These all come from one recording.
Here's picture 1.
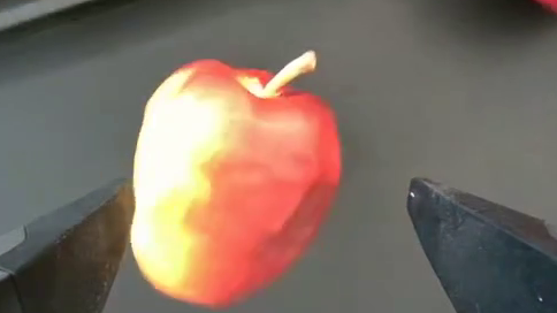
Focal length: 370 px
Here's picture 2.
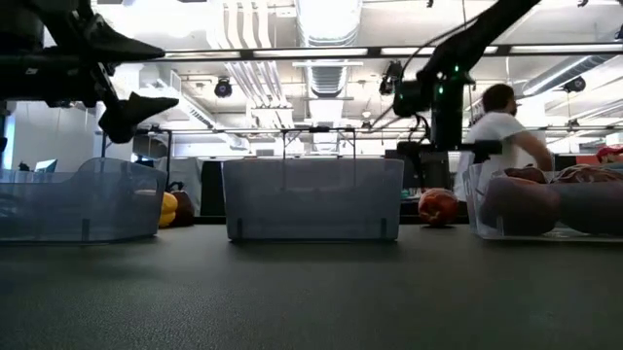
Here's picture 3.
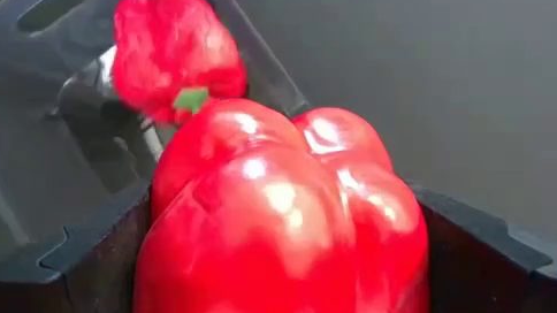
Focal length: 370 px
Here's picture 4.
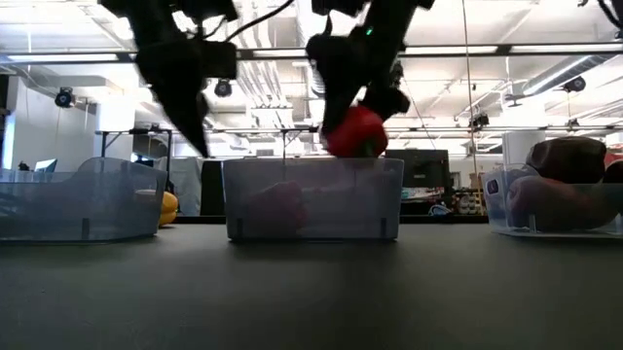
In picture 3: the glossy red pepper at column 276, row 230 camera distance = 6.8 centimetres
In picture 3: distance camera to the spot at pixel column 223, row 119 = 8.9 centimetres
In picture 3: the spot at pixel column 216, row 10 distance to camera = 26.3 centimetres
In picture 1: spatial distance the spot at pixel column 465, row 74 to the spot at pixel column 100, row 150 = 20.7 centimetres
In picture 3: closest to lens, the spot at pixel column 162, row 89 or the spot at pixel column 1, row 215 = the spot at pixel column 162, row 89
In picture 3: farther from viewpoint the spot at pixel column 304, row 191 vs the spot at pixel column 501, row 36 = the spot at pixel column 501, row 36
